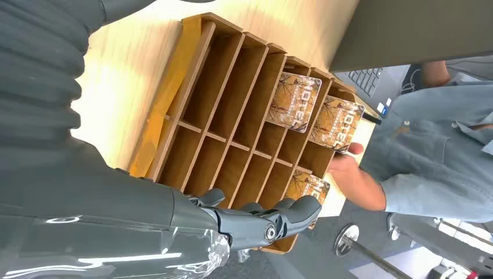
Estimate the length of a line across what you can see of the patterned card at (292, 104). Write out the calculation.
Actual size ~ 5.1 cm
Opposite edges: (285, 126), (302, 76)
Apparent size = sqrt((302 - 285)**2 + (126 - 76)**2) = 53 px
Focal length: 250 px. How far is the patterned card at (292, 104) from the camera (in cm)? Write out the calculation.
Depth = focal length * actual size / apparent size = 250 * 5.1 / 53 = 24.1 cm
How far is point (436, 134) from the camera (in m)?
0.60
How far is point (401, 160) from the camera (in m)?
0.64
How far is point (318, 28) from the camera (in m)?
0.37
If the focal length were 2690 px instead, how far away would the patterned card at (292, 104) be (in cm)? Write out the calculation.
Depth = focal length * actual size / apparent size = 2690 * 5.1 / 53 = 258.8 cm
